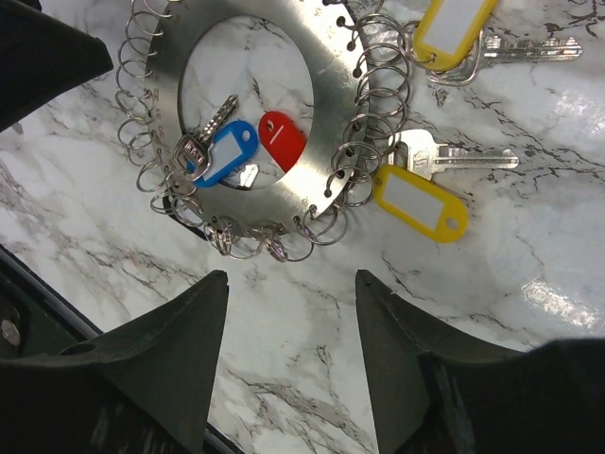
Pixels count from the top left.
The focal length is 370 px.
When the yellow tag seen at <408, 196> and the blue tag seen at <233, 148> are slid together sideways, which edge of the yellow tag seen at <408, 196> makes contact, left or right? Answer: left
If you cut the photo vertically between the yellow tag seen at <408, 196> and the blue tag seen at <233, 148>, would the blue tag seen at <233, 148> be on the right-hand piece? Answer: no
Taking x as the pixel column, increasing rightward, which object would argmax over x return: the red tag seen at <282, 139> or the silver key seen at <429, 158>? Answer: the silver key
If crop_x is updated from the red tag seen at <282, 139>'s center x to the silver key seen at <429, 158>'s center x, does the crop move toward the right or left? Answer: right
